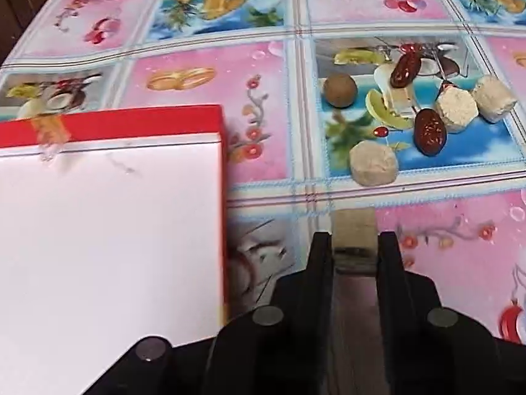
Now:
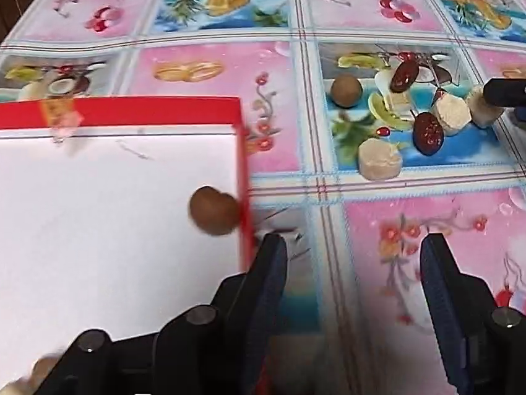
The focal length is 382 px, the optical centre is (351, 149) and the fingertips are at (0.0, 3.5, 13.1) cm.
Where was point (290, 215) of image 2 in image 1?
[275, 228]
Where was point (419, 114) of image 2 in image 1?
[421, 111]
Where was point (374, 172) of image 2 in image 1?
[367, 178]
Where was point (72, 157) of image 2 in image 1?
[64, 173]
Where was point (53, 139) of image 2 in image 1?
[47, 156]
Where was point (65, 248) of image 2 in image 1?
[56, 265]
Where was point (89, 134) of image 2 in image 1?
[79, 149]
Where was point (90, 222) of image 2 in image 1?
[79, 238]
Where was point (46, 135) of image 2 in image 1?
[38, 152]
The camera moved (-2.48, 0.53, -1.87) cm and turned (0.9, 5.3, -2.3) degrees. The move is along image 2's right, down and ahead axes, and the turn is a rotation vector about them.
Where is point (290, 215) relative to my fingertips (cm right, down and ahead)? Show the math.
Match in image 1: (275, 228)
Lens distortion: small
With the camera's turn undone = (275, 228) rotated by (-0.9, -5.3, 2.3) degrees = (234, 232)
Shift in x = 234 - 290 = -56 px
Pixels from centre = 234 - 351 = -117 px
Depth = (focal length * move right - pixels from centre * move ahead) / shift = (382 * (-2.48) - (-117) * (-1.87)) / (-56) = (-947.36 - 218.79) / (-56) = -1166.15 / (-56) = 20.8 cm
Right of the camera = (x - centre x) * depth / focal length = (290 - 351) * 20.8 / 382 = -3.3 cm
Down from the camera = (y - centre y) * depth / focal length = (215 - 149) * 20.8 / 382 = 3.6 cm
From the fingertips = (right, down, depth) - fingertips = (-3.3, 3.6, 20.8) - (0.0, 3.5, 13.1) = (-3.3, 0.1, 7.7) cm
Would closing now pinch that exact spot? no
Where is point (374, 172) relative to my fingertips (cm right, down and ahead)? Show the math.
Match in image 1: (367, 178)
Lens distortion: small
With the camera's turn undone = (367, 178) rotated by (-0.9, -5.3, 2.3) degrees = (330, 184)
Shift in x = 330 - 374 = -44 px
Pixels from centre = 330 - 351 = -21 px
Depth = (focal length * move right - pixels from centre * move ahead) / shift = (382 * (-2.48) - (-21) * (-1.87)) / (-44) = (-947.36 - 39.27) / (-44) = -986.63 / (-44) = 22.4 cm
Right of the camera = (x - centre x) * depth / focal length = (374 - 351) * 22.4 / 382 = 1.3 cm
Down from the camera = (y - centre y) * depth / focal length = (172 - 149) * 22.4 / 382 = 1.3 cm
From the fingertips = (right, down, depth) - fingertips = (1.3, 1.3, 22.4) - (0.0, 3.5, 13.1) = (1.3, -2.2, 9.3) cm
Would closing now pinch that exact spot? no
